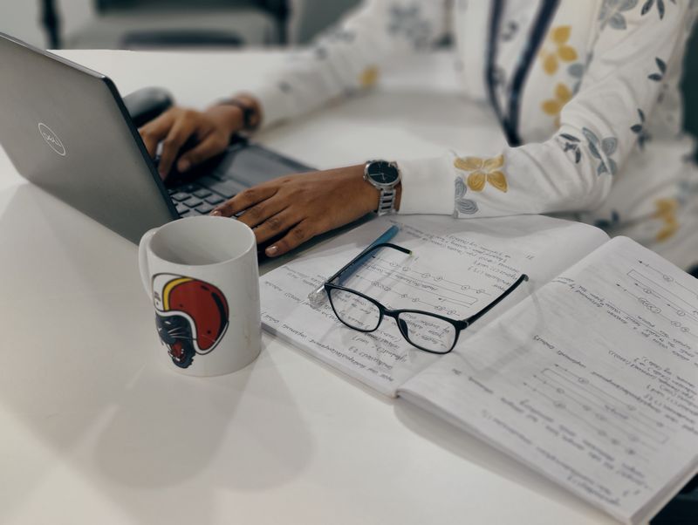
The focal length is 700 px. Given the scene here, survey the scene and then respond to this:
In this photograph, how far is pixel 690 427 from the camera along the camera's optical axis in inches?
21.9

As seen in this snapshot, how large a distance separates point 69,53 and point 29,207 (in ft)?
0.93

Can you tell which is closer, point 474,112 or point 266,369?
point 266,369

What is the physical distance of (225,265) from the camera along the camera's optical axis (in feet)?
1.85

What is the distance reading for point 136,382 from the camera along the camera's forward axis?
61cm

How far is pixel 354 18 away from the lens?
1.36 meters

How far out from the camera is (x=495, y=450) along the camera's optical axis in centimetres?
55

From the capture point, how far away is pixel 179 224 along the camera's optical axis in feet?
2.05

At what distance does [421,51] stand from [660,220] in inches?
25.3

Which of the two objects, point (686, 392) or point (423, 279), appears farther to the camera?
point (423, 279)

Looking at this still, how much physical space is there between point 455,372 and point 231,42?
5.76 ft

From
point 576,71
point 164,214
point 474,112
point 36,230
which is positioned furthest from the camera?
point 474,112

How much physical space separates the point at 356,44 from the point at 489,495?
0.99 metres

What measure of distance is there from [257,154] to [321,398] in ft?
1.64

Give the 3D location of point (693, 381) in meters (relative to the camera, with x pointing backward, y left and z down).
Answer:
(-0.60, -0.29, 0.10)

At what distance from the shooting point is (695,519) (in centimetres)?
70

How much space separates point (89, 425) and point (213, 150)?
19.3 inches

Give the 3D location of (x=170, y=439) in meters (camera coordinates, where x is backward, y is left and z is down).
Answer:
(-0.56, 0.14, 0.14)

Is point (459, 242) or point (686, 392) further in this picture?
point (459, 242)

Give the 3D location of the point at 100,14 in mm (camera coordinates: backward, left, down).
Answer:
(-2145, 756, -756)

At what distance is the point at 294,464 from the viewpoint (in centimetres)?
53

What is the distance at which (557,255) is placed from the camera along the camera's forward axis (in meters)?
0.76

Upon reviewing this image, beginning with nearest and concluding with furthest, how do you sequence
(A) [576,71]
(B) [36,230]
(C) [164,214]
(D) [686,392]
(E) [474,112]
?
1. (D) [686,392]
2. (C) [164,214]
3. (B) [36,230]
4. (A) [576,71]
5. (E) [474,112]
